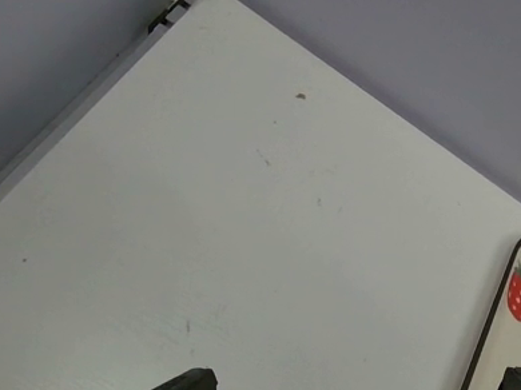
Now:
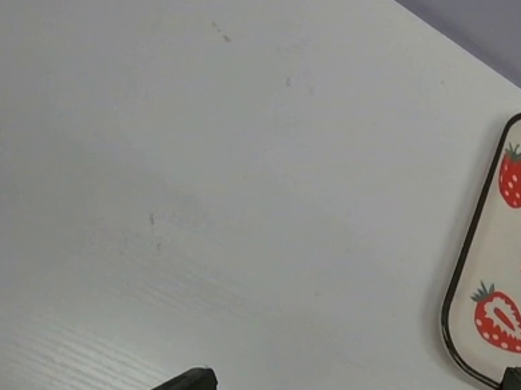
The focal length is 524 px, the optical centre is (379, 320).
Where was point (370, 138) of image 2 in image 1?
[391, 254]
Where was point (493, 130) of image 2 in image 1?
[504, 249]
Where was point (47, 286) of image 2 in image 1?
[88, 387]
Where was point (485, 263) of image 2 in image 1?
[492, 375]
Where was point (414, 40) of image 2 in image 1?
[435, 166]
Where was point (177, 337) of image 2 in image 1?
out of view
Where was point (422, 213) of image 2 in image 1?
[435, 325]
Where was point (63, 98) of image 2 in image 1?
[120, 214]
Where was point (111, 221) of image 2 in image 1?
[151, 327]
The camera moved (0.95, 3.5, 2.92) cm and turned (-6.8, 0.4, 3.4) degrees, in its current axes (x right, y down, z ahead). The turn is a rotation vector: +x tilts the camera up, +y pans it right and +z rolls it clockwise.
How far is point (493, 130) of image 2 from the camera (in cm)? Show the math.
Match in image 1: (504, 249)
Lens distortion: small
Without the rotation = (504, 249) rotated by (6.8, -0.4, -3.4) degrees = (497, 177)
Parallax in y = 177 − 130 = 47 px
Pixels from centre = 177 − 320 = -143 px
Depth = (focal length × move down − pixels from centre × move ahead) / parallax = (524 × 3.5 − (-143) × 2.92) / 47 = (1834 − (-417.56)) / 47 = 2251.56 / 47 = 47.9 cm
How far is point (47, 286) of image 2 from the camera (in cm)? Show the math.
Match in image 1: (88, 387)
Lens distortion: small
Without the rotation = (88, 387) rotated by (6.8, -0.4, -3.4) degrees = (89, 342)
Parallax in y = 342 − 286 = 56 px
Pixels from centre = 342 − 320 = 22 px
Depth = (focal length × move down − pixels from centre × move ahead) / parallax = (524 × 3.5 − 22 × 2.92) / 56 = (1834 − 64.24) / 56 = 1769.76 / 56 = 31.6 cm
